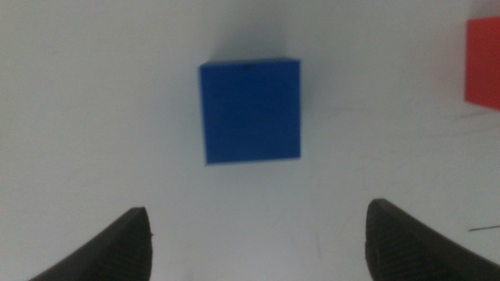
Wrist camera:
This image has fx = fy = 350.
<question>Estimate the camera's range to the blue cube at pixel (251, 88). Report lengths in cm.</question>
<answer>About 17.3 cm</answer>
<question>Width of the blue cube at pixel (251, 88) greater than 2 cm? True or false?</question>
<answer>True</answer>
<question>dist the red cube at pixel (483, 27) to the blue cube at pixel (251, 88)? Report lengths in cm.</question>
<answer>About 14.2 cm</answer>
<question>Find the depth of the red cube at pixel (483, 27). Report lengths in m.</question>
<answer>About 0.203 m</answer>
